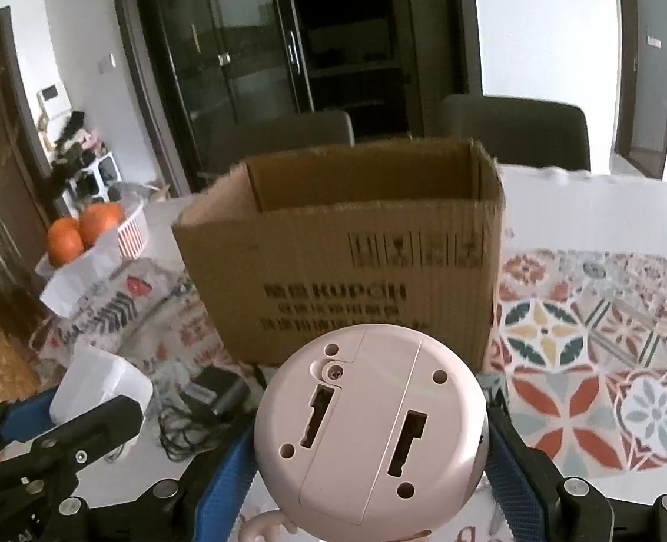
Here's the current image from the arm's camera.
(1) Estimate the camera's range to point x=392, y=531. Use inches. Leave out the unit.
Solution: 2.9
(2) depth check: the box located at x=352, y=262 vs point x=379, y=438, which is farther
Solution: box located at x=352, y=262
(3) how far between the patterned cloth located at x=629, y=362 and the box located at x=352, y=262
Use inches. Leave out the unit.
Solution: 10.4
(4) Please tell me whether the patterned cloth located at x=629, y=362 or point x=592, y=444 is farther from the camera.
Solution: patterned cloth located at x=629, y=362
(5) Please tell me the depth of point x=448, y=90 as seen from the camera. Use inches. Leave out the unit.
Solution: 56.8
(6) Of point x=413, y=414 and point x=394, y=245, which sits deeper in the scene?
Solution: point x=394, y=245
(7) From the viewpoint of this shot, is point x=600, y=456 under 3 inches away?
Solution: no
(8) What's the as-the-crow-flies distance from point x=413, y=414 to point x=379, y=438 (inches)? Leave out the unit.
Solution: 0.5
